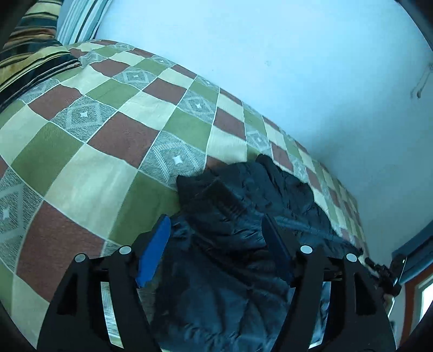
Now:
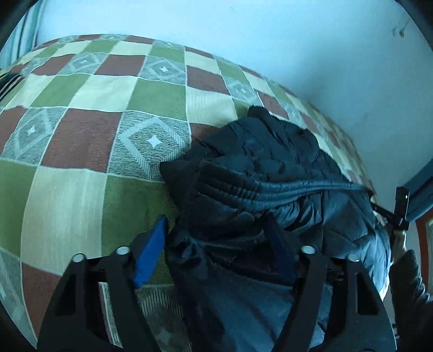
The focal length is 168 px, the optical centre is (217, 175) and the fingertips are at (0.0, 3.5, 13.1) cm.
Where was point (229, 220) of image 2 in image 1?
[217, 222]
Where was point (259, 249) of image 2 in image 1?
[233, 253]
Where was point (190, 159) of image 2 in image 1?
[200, 180]
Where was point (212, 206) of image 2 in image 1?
[208, 209]
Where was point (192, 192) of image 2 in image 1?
[198, 197]
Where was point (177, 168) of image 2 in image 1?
[189, 182]
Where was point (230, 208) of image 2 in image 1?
[221, 215]
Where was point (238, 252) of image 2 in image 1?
[219, 250]
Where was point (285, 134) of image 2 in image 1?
[283, 183]
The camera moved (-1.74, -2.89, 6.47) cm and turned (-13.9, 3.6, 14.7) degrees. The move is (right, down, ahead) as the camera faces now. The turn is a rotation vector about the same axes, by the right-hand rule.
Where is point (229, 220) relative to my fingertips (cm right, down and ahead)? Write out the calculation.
Same point in image 1: (217, 222)
Lens distortion: small
Corrected for the turn = (217, 222) rotated by (13.9, -3.6, -14.7) degrees = (213, 180)
Shift in y = 180 - 220 = -40 px
Pixels from centre = 180 - 175 = 5 px
Depth = (focal length * move down - pixels from centre * move ahead) / shift = (168 * (-2.89) - 5 * 6.47) / (-40) = (-485.52 - 32.35) / (-40) = -517.87 / (-40) = 12.9 cm
Right of the camera: about 1.0 cm
Down from the camera: about 3.6 cm
Offset = (right, down, depth) - fingertips = (1.0, 3.6, 12.9) - (0.0, 3.5, 13.1) = (1.0, 0.1, -0.2) cm
Would closing now pinch that exact spot? yes
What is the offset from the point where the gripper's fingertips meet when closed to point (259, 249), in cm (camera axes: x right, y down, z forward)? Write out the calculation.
Same point in image 1: (233, 253)
Lens distortion: small
Corrected for the turn = (233, 253) rotated by (13.9, -3.6, -14.7) degrees = (234, 203)
Shift in y = 203 - 249 = -46 px
Pixels from centre = 203 - 175 = 28 px
Depth = (focal length * move down - pixels from centre * move ahead) / shift = (168 * (-2.89) - 28 * 6.47) / (-46) = (-485.52 - 181.16) / (-46) = -666.68 / (-46) = 14.5 cm
Right of the camera: about 4.1 cm
Down from the camera: about 7.1 cm
Offset = (right, down, depth) - fingertips = (4.1, 7.1, 14.5) - (0.0, 3.5, 13.1) = (4.1, 3.6, 1.4) cm
Would closing now pinch that exact spot? no
